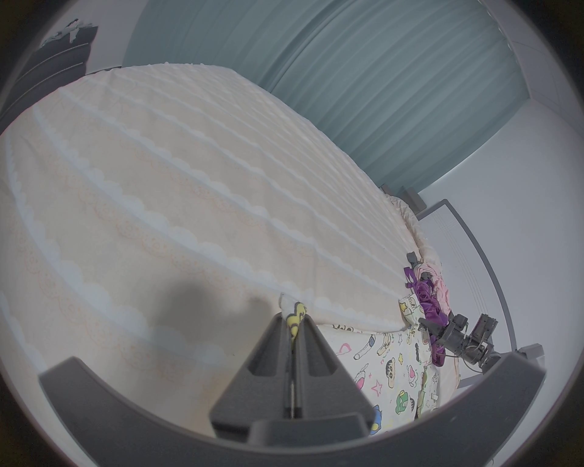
1. How far is the point at (354, 319) from the point at (200, 342), in inches?
approx 7.7 inches
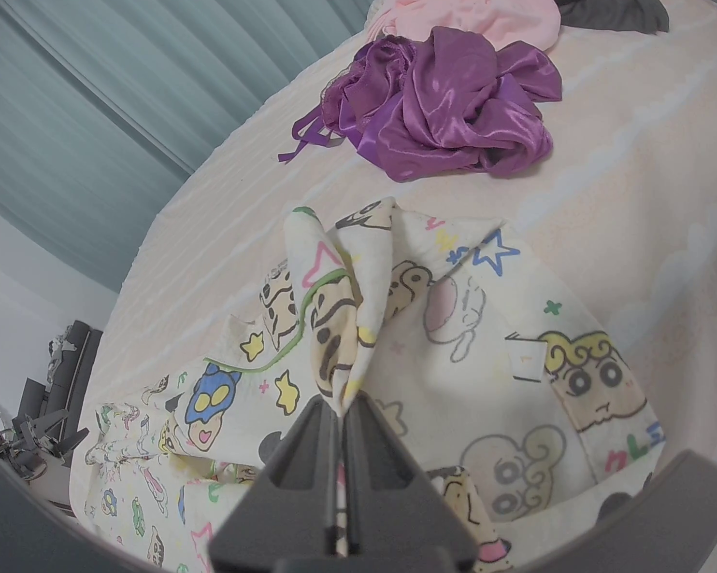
2. How far is the point at (191, 108) from the point at (511, 139), in inches?
approx 62.5 inches
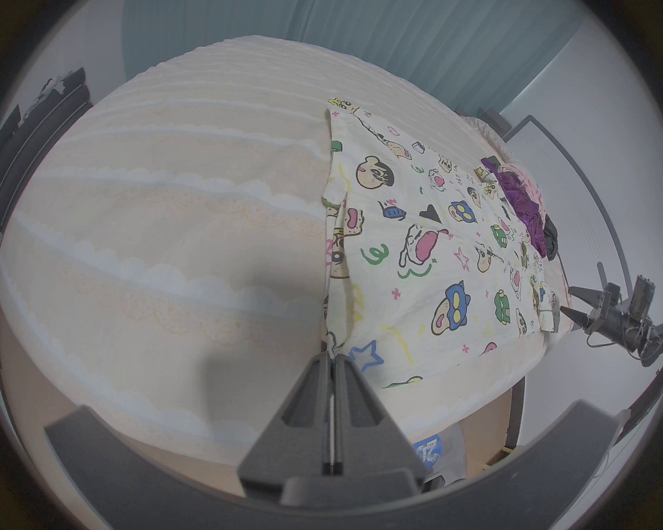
3. How far is the point at (281, 344) from the point at (301, 294), in inches?
approx 1.2 inches
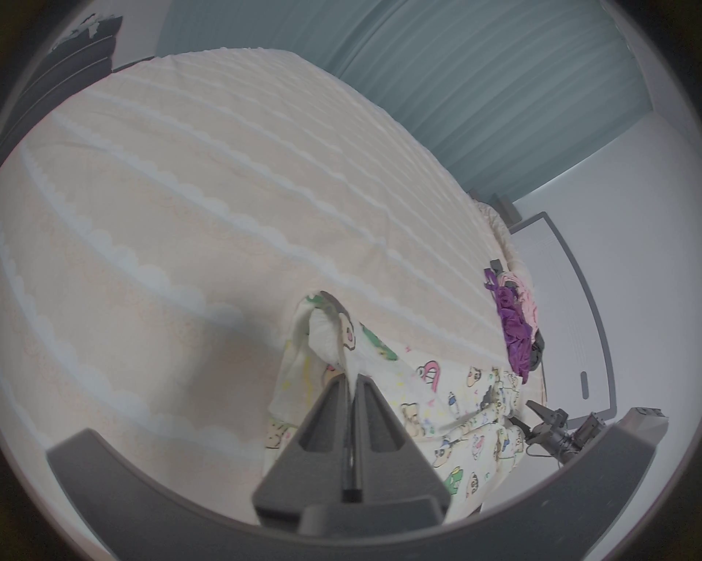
4. How far is the point at (298, 320) from the point at (410, 269), in inches?
approx 7.2 inches
